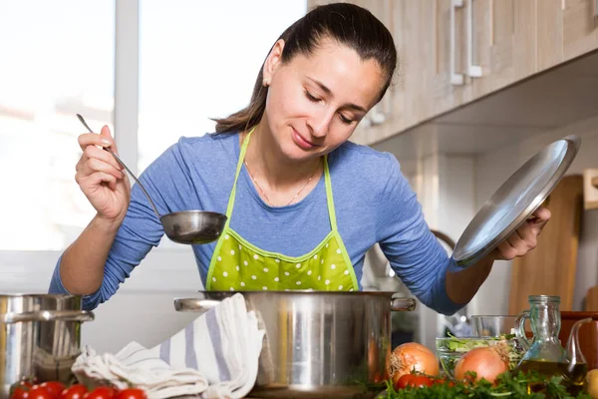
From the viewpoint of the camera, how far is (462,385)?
34.1 inches

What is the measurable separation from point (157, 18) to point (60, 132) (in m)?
0.60

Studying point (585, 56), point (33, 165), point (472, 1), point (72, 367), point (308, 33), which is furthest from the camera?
point (33, 165)

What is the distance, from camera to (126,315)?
2920mm

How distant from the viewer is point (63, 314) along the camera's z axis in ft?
2.80

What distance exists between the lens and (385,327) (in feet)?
3.23

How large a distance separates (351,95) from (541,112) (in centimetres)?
122

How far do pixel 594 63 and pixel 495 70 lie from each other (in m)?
0.32

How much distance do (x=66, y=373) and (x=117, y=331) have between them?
2071mm

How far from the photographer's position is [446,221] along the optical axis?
3016mm

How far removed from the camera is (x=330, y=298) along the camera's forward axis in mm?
910

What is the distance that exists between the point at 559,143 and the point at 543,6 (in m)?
0.75

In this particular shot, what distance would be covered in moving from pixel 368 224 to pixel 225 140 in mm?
335

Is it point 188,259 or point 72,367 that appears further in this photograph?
point 188,259

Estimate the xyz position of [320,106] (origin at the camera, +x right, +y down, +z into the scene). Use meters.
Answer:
(0.04, -0.16, 1.27)

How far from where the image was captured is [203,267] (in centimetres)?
151

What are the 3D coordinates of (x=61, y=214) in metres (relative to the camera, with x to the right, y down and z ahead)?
(-0.92, 0.06, 2.90)

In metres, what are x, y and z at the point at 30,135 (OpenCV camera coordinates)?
(-1.03, -0.25, 2.89)

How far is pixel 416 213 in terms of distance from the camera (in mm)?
1542

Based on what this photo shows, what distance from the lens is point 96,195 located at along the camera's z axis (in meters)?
1.20

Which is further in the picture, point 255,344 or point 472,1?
point 472,1

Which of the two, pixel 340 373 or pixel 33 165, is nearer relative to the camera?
pixel 340 373

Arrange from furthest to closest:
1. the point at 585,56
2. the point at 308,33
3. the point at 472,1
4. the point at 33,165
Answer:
the point at 33,165 → the point at 472,1 → the point at 585,56 → the point at 308,33
